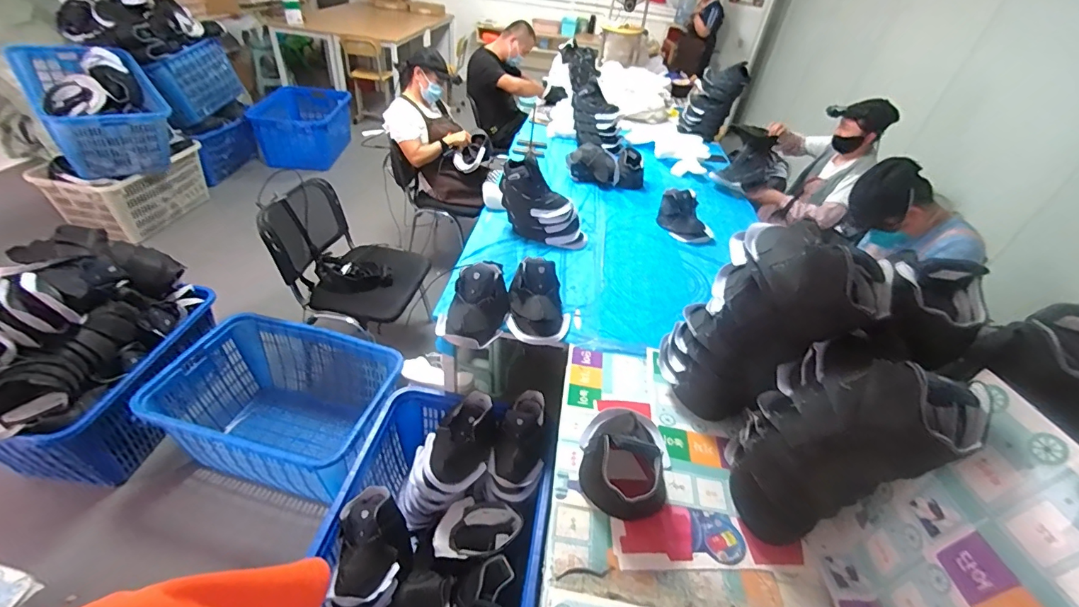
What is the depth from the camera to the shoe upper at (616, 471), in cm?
97.6
